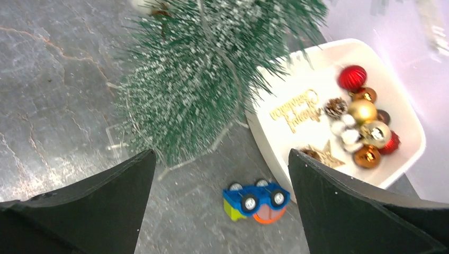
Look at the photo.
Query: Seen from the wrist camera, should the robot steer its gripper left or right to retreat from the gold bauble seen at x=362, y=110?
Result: left
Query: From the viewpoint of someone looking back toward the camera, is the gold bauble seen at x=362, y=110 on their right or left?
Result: left
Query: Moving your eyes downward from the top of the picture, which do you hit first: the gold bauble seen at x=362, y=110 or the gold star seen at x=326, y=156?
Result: the gold bauble
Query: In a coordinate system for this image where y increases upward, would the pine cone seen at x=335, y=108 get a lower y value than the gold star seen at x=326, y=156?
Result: no
